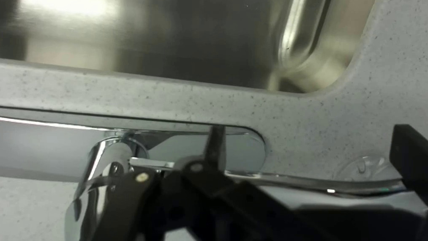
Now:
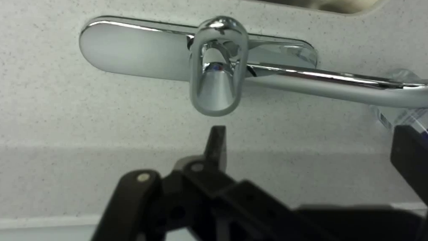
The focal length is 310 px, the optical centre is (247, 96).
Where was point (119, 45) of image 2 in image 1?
out of view
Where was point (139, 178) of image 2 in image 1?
on the gripper
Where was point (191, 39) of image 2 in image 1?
[95, 130]
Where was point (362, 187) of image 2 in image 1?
out of view
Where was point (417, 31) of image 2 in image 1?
[390, 112]
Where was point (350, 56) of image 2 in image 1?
[309, 143]
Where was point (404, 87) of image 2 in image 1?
hidden
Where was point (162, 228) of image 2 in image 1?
on the gripper
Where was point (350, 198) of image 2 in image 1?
out of view
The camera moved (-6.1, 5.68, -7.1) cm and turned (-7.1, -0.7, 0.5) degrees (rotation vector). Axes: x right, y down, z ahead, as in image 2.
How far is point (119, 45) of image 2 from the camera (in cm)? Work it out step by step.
Same point in image 1: out of view, so can't triangulate
Depth ~ 30.6 cm
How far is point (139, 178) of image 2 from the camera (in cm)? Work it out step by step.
Same point in image 1: it moves with the camera, so can't triangulate
Depth ~ 10.6 cm
